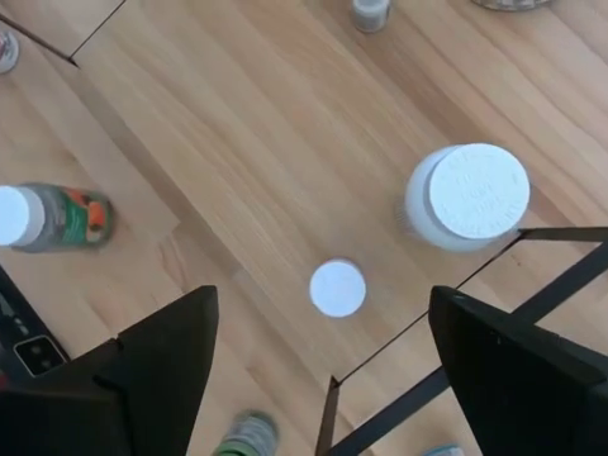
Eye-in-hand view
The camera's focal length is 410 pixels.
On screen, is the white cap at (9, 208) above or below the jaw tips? Above.
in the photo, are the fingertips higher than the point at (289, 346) Yes.
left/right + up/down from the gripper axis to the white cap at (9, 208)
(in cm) 24.2 centimeters left, 4.3 centimeters down.
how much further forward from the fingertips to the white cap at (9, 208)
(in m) About 0.223 meters.
